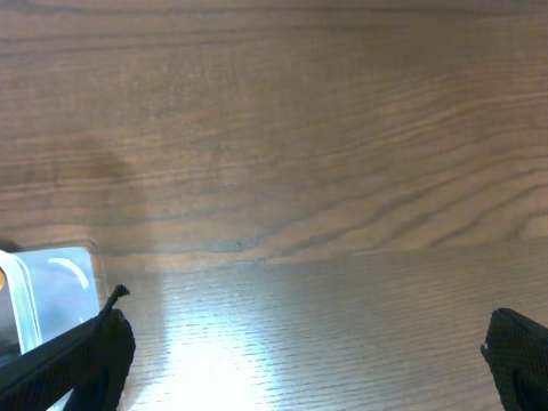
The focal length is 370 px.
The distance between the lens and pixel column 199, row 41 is 32 centimetres.
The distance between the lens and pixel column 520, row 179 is 30 centimetres.
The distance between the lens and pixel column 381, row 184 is 31 centimetres.
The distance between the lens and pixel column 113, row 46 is 33 centimetres.
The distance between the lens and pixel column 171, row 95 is 32 centimetres.
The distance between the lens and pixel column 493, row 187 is 30 centimetres.
